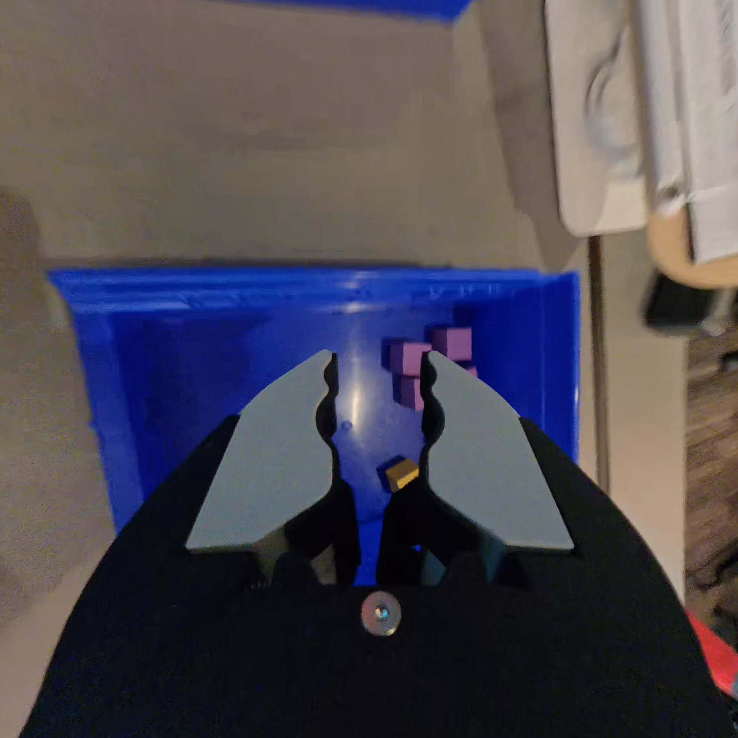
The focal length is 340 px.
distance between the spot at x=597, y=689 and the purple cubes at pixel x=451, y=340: 254 millimeters
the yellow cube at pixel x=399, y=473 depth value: 284 millimeters
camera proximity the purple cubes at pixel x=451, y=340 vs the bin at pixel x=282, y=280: the bin
